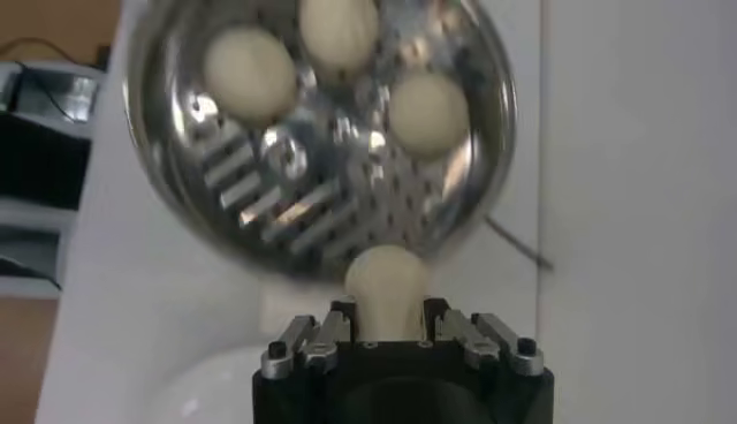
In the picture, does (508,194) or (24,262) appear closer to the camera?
(508,194)

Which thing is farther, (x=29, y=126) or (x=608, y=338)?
(x=29, y=126)

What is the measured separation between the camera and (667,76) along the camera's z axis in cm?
61.8

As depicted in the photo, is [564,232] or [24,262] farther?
[24,262]

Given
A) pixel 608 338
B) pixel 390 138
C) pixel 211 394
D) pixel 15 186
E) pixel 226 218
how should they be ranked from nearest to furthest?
pixel 226 218 → pixel 390 138 → pixel 211 394 → pixel 608 338 → pixel 15 186

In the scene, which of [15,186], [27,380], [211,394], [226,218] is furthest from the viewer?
[27,380]

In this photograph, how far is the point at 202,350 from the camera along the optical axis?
17.20 inches

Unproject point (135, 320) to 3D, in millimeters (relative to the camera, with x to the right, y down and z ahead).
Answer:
(-269, 116, 429)

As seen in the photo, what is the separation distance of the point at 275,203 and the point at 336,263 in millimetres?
76

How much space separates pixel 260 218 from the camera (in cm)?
33.4

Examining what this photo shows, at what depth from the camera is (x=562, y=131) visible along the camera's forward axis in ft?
1.857

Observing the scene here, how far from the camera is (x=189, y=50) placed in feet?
1.079

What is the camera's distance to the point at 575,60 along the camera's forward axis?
58.3 cm

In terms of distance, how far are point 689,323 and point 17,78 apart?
147.9cm

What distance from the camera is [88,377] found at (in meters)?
0.412

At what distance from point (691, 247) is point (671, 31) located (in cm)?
36.2

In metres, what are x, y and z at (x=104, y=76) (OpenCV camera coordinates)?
(-0.703, -0.374, 0.986)

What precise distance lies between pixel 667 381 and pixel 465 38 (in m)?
0.558

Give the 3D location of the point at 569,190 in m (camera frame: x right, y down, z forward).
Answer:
(0.291, -0.042, 0.555)

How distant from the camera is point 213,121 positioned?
33.5 centimetres

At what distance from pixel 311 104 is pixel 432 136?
117mm

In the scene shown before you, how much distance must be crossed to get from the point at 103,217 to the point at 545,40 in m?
0.663

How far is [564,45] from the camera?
1.921 ft
